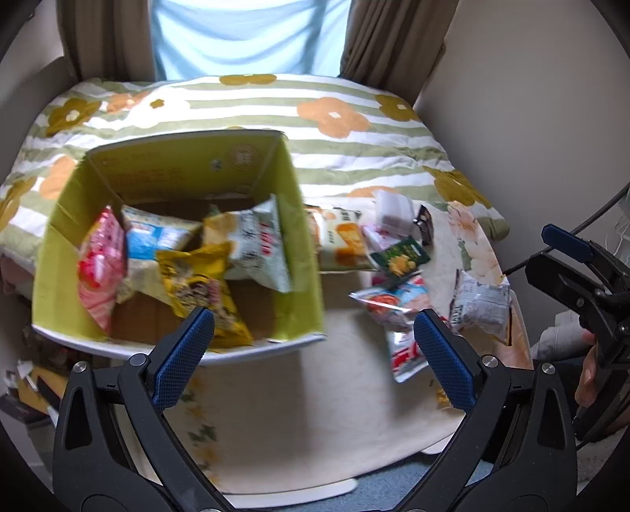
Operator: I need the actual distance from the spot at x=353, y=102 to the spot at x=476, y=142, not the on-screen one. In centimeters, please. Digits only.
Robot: 62.1
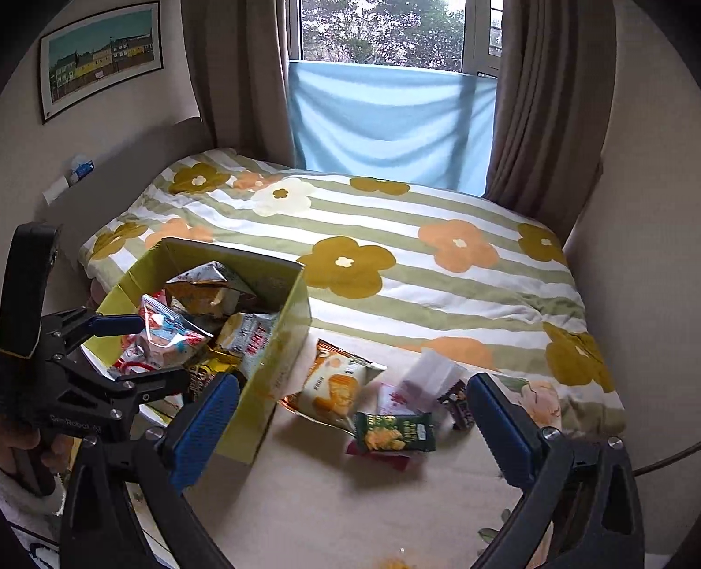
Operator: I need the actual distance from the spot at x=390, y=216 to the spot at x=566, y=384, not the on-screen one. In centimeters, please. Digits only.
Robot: 77.9
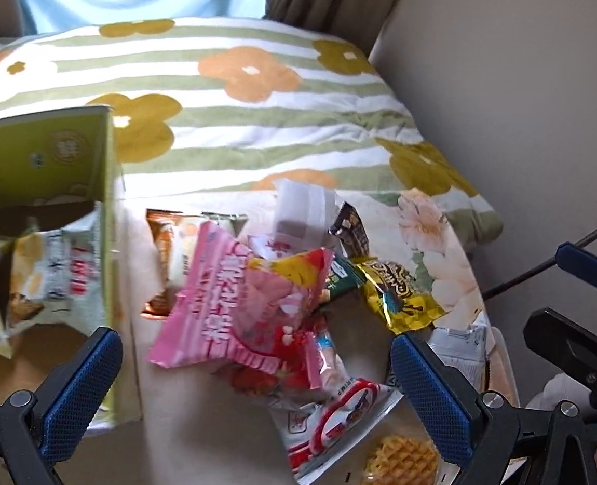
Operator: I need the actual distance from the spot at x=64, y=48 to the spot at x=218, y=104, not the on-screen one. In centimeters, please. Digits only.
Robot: 61.3
